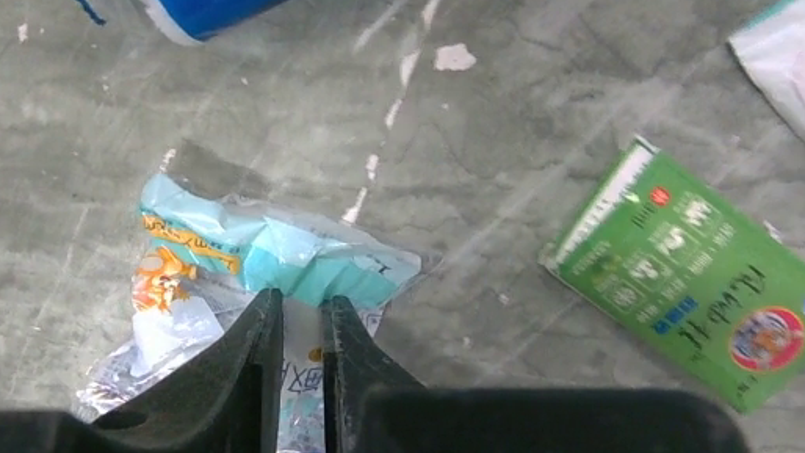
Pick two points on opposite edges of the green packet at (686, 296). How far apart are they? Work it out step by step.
Real size ≈ 3.2 cm
Edges: (651, 343), (746, 217)
Size in pixels = sqrt((746 - 651)^2 + (343 - 217)^2) = 158 px
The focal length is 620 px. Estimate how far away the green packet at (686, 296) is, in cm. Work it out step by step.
Distance from the camera = focal length * real size / size in pixels = 620 * 3.2 / 158 = 12.6 cm
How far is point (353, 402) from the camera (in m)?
0.08
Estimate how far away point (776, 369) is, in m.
0.13
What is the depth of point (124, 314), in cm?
16.8
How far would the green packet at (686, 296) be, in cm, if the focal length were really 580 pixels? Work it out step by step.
Distance from the camera = focal length * real size / size in pixels = 580 * 3.2 / 158 = 11.7 cm
